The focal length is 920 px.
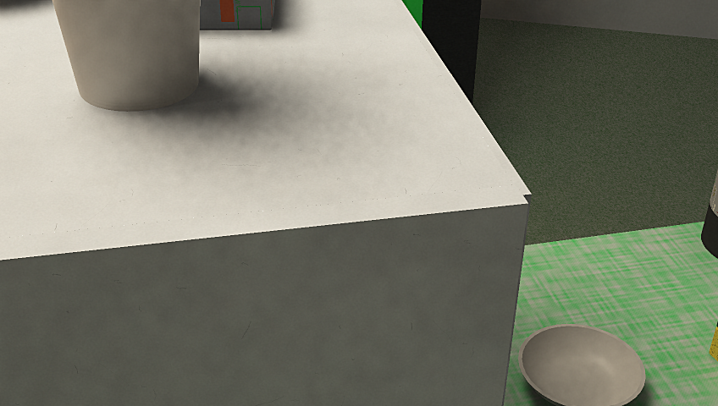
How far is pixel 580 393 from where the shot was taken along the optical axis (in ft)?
2.34

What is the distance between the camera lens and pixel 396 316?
1.076ft

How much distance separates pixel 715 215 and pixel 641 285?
4.06 inches

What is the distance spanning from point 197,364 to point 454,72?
2.63 m

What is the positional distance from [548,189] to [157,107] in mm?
2464

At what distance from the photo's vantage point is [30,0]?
466 millimetres

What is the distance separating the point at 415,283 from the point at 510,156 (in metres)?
2.63

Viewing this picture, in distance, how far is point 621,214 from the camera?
8.652 feet

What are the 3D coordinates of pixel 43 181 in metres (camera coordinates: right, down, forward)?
(-0.110, -0.008, 0.322)

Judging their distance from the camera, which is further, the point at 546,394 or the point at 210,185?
the point at 546,394

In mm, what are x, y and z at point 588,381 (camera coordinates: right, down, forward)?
(180, 140, 725)

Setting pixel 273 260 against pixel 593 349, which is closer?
pixel 273 260

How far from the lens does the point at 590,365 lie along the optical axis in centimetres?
74.0

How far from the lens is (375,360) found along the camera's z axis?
13.29 inches

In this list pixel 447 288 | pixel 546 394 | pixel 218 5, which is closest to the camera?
pixel 447 288

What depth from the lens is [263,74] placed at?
396 millimetres

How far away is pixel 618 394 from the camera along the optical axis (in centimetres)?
70.9
